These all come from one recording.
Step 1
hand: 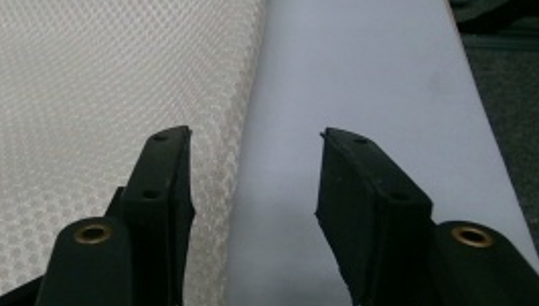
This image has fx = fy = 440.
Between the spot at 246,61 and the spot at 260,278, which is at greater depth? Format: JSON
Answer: {"answer": "spot at 246,61"}
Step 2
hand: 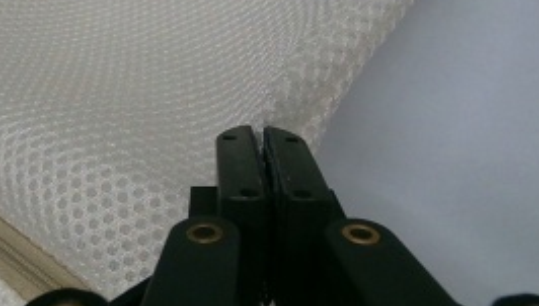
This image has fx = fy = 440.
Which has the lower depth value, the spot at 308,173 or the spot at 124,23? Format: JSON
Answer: {"answer": "spot at 308,173"}
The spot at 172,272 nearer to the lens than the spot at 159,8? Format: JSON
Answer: {"answer": true}
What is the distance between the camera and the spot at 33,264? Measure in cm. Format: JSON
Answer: {"answer_cm": 12.1}
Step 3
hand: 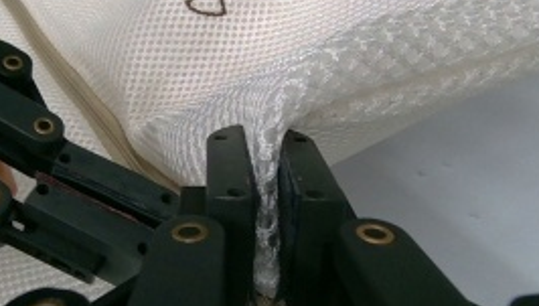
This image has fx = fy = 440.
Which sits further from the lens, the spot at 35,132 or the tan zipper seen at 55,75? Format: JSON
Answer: {"answer": "tan zipper seen at 55,75"}
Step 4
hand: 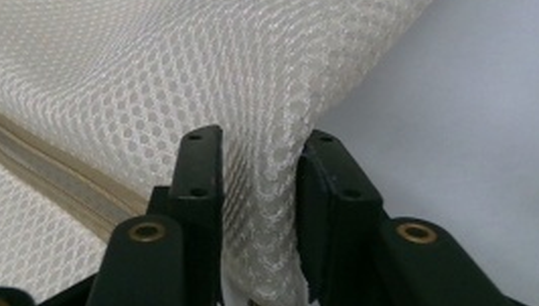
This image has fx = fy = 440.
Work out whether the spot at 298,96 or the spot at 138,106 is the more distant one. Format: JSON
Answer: {"answer": "spot at 138,106"}
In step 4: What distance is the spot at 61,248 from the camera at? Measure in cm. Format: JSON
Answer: {"answer_cm": 12.9}
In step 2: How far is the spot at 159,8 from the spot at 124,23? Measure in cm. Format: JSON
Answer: {"answer_cm": 1.7}
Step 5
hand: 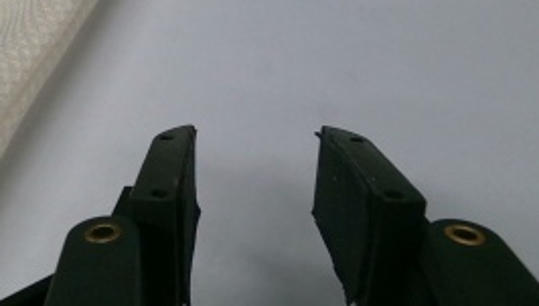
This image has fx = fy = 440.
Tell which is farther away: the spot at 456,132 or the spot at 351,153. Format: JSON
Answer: {"answer": "spot at 456,132"}
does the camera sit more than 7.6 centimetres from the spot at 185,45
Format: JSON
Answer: {"answer": true}
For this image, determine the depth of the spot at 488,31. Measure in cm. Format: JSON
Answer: {"answer_cm": 17.8}
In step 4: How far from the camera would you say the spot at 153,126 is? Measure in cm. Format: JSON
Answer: {"answer_cm": 11.5}
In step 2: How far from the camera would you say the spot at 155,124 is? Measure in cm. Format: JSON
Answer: {"answer_cm": 15.9}
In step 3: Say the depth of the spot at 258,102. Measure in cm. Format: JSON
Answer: {"answer_cm": 11.0}
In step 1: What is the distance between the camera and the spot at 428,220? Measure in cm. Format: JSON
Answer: {"answer_cm": 7.6}
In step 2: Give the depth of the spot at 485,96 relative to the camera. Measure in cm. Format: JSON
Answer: {"answer_cm": 16.6}
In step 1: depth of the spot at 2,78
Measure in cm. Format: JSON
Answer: {"answer_cm": 17.7}
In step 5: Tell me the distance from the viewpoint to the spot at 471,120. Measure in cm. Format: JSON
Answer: {"answer_cm": 15.5}
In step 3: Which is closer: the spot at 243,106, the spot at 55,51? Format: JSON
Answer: {"answer": "spot at 243,106"}
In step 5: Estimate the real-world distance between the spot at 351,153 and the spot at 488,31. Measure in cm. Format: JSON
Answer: {"answer_cm": 12.0}
